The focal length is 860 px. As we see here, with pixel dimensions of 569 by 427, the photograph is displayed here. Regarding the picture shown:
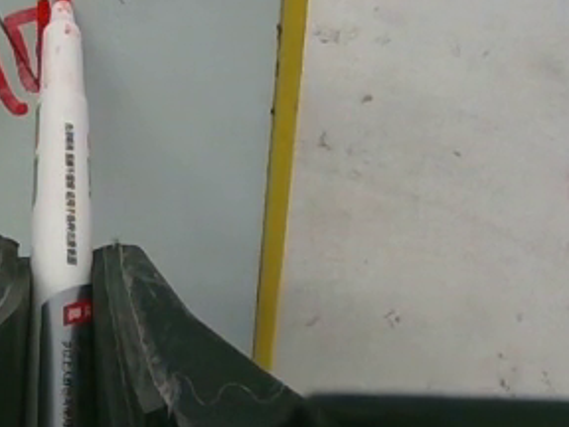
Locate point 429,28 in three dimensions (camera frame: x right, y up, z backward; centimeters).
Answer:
(6.2, 8.3, -40.1)

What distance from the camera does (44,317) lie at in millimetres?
119

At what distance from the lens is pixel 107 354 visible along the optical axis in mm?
101

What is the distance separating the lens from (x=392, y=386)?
327 mm

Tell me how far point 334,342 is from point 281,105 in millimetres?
156

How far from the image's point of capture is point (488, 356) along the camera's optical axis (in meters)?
0.34

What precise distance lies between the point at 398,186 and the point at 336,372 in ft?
0.27

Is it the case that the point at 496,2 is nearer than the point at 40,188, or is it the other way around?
the point at 40,188

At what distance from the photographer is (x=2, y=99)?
182 mm

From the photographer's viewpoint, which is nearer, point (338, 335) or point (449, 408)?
point (449, 408)

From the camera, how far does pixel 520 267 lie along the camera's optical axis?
35.7cm

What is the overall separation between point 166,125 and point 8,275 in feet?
0.26

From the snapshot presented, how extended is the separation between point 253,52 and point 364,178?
7.20 inches

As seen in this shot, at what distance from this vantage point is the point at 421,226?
357mm

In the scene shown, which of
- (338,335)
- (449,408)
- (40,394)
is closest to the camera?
(449,408)

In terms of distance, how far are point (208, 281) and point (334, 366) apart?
120 mm

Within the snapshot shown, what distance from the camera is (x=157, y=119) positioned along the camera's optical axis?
0.622ft

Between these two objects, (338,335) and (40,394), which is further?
(338,335)

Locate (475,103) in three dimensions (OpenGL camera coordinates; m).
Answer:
(0.077, 0.047, -0.386)

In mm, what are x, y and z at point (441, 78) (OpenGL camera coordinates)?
(65, 59, -389)

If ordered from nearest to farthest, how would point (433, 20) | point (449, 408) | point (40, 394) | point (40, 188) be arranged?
1. point (449, 408)
2. point (40, 394)
3. point (40, 188)
4. point (433, 20)

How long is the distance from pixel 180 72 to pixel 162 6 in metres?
0.02

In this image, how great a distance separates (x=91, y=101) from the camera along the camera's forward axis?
0.18m
